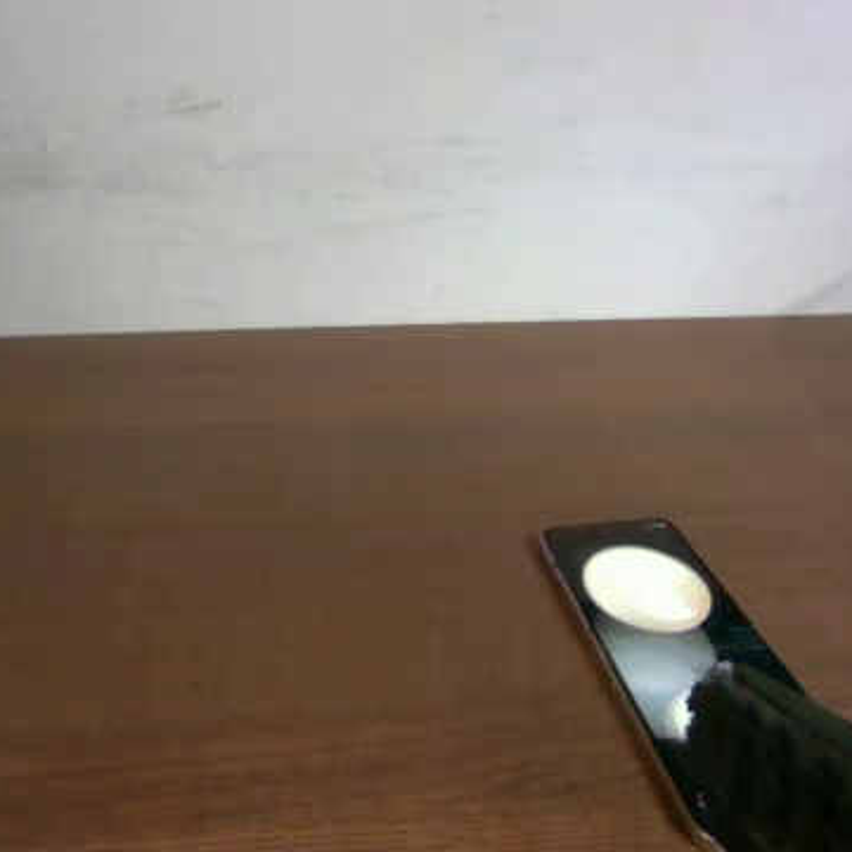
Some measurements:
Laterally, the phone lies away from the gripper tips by 136 mm to the right.
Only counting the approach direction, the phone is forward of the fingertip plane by 186 mm.
